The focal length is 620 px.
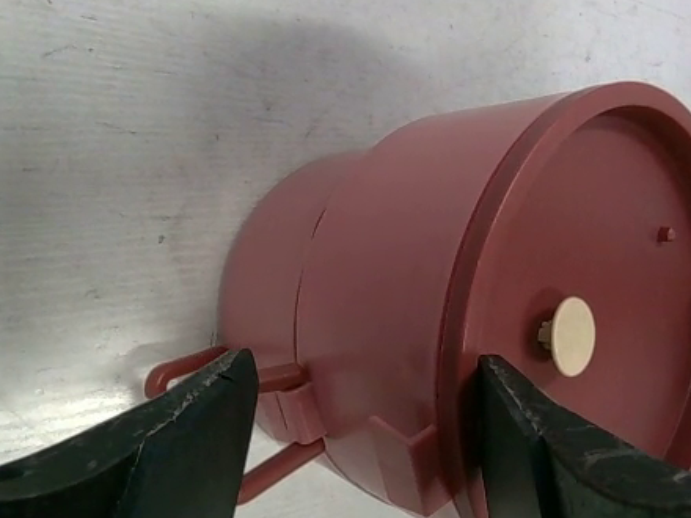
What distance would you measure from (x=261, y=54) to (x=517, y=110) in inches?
5.33

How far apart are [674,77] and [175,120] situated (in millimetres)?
365

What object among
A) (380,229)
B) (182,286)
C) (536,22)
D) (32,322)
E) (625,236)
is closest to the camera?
(380,229)

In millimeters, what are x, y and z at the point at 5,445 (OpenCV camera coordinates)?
(-115, 63, 212)

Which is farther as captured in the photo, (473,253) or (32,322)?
(32,322)

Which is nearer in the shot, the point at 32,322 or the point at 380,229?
the point at 380,229

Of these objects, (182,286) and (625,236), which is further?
(182,286)

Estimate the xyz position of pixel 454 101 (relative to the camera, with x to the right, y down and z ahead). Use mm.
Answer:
(56, -81, 319)

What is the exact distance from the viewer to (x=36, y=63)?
0.216m

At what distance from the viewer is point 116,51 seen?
23.0cm

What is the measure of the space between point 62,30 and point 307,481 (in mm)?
203

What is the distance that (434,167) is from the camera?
0.158 meters

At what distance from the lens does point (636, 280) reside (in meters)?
0.186

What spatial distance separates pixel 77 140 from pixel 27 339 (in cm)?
7.1

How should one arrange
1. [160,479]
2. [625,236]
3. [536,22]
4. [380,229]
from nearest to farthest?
[160,479]
[380,229]
[625,236]
[536,22]

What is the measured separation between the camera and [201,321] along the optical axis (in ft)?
0.815

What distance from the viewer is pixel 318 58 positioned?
0.275 meters

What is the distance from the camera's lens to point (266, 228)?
0.231 meters

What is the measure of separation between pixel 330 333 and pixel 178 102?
0.408ft

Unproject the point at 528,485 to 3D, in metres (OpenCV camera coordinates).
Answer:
(0.026, 0.032, 0.085)

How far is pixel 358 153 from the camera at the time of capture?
0.262 meters

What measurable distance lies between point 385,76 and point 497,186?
0.172 metres

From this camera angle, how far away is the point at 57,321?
22.0 centimetres
